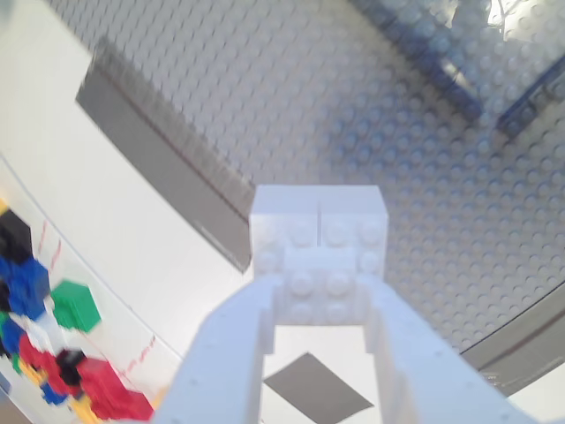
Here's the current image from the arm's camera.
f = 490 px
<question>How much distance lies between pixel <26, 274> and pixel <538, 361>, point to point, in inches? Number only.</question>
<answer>14.1</answer>
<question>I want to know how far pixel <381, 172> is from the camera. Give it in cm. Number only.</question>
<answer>20.4</answer>
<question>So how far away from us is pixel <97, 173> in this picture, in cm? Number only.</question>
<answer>27.0</answer>
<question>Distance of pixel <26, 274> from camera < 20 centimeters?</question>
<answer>No.</answer>
